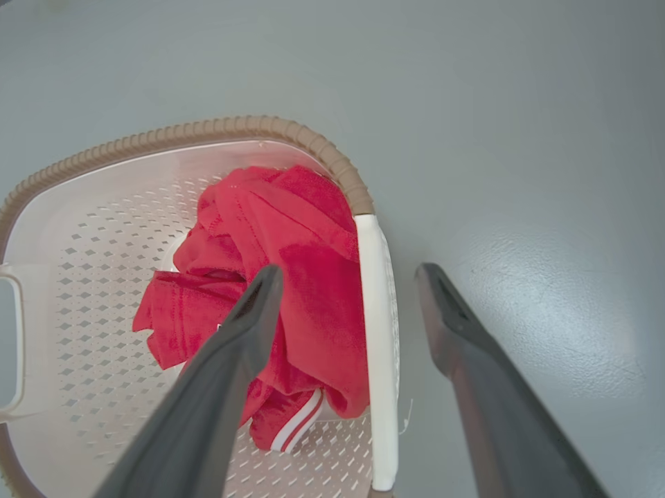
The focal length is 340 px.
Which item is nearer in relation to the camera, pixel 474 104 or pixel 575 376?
pixel 575 376

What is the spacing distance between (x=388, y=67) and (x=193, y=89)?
0.696 feet

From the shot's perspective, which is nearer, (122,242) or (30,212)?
(30,212)

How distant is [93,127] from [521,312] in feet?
1.663

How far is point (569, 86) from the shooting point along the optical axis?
0.803 ft

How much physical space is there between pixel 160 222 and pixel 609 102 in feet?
1.161

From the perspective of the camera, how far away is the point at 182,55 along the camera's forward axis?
14.66 inches

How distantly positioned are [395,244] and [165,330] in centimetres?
18.2

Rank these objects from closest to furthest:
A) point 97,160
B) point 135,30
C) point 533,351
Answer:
point 97,160 → point 533,351 → point 135,30

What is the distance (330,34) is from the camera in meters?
0.313

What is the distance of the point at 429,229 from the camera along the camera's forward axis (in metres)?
0.271

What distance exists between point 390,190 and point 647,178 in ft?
0.587

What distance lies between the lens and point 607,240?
232mm

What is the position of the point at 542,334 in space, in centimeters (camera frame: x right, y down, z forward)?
(15.1, 6.2, 24.2)

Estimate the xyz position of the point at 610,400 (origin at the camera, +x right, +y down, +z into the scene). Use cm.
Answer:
(19.2, 10.4, 22.6)

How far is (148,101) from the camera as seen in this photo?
38.5 centimetres

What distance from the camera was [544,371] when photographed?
0.788 ft

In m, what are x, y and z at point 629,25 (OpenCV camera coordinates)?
(0.216, -0.163, 0.233)

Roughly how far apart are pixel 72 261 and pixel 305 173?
0.697 ft

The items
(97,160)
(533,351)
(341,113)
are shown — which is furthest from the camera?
(341,113)

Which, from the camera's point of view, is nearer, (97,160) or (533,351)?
(97,160)

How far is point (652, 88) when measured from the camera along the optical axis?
22.7 cm

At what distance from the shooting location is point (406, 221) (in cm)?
27.7
